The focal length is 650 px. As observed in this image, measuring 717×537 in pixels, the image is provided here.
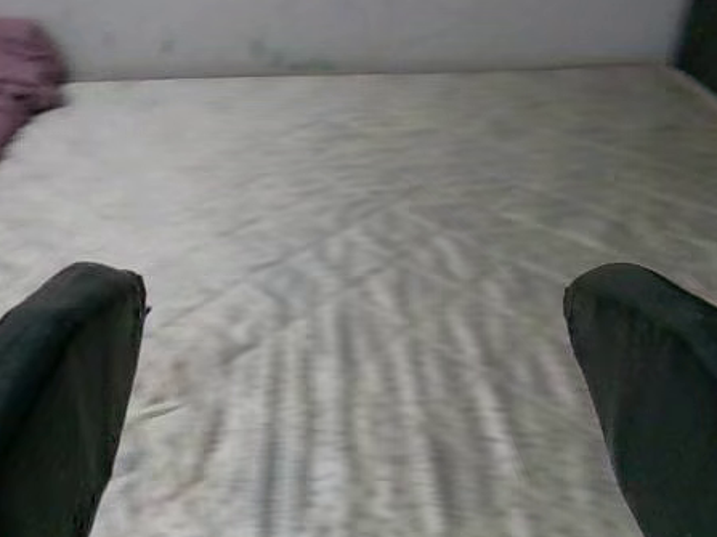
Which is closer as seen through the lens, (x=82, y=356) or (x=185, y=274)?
(x=82, y=356)

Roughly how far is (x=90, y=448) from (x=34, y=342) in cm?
1.9

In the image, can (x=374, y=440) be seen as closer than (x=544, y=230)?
Yes

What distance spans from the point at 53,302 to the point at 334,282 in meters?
0.683

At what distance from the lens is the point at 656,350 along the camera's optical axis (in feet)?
0.279

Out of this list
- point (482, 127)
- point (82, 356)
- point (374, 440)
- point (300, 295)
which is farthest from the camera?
point (482, 127)

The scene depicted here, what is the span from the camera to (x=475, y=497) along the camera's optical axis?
0.536 m

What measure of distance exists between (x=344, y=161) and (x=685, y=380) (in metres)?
0.944

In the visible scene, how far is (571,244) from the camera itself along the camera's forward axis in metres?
0.831

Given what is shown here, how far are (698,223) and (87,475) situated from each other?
92.8cm

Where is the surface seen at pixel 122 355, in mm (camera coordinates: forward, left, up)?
(92, 34, -12)

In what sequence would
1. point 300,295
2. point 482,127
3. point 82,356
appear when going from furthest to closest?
point 482,127
point 300,295
point 82,356

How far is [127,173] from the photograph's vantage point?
973mm

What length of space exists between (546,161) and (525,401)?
503 mm

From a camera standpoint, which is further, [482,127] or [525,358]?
[482,127]

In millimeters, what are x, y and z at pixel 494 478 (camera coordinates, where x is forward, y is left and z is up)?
(552, -110, -172)

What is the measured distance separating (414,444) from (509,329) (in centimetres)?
18.8

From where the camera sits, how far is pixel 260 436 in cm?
57.7

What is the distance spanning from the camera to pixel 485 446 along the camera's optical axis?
57.8 cm

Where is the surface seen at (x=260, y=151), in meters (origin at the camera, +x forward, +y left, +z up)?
(1.035, 0.157, 0.188)

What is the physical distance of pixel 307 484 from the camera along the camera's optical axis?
539 mm

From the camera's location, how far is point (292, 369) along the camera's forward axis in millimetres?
646

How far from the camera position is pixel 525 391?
2.074ft
